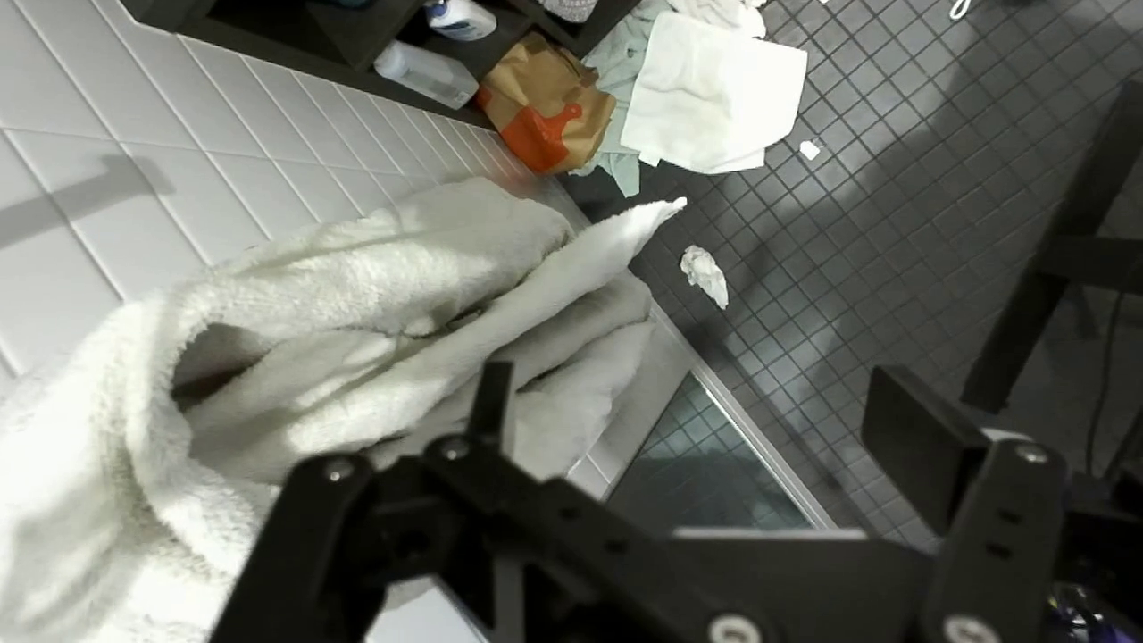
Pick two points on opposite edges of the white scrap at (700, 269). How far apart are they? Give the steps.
True size ≈ 15.9 cm
Edge pixels: (687, 248), (724, 308)
Size in pixels = √((724 - 687)² + (308 - 248)²) = 70 px
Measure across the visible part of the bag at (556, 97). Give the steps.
True size ≈ 21.1 cm
Edge pixels: (508, 146), (586, 68)
Size in pixels = √((586 - 508)² + (146 - 68)²) = 110 px
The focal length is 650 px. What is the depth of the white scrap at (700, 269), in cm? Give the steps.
Depth = focal length · true size / size in pixels = 650 · 15.9 / 70 = 147.6 cm
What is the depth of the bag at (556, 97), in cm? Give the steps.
Depth = focal length · true size / size in pixels = 650 · 21.1 / 110 = 124.7 cm
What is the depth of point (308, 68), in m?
0.806
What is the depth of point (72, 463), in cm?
18.8
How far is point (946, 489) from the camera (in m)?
0.128
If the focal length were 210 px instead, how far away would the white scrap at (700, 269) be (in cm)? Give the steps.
Depth = focal length · true size / size in pixels = 210 · 15.9 / 70 = 47.7 cm
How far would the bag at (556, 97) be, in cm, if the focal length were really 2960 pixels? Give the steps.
Depth = focal length · true size / size in pixels = 2960 · 21.1 / 110 = 567.8 cm
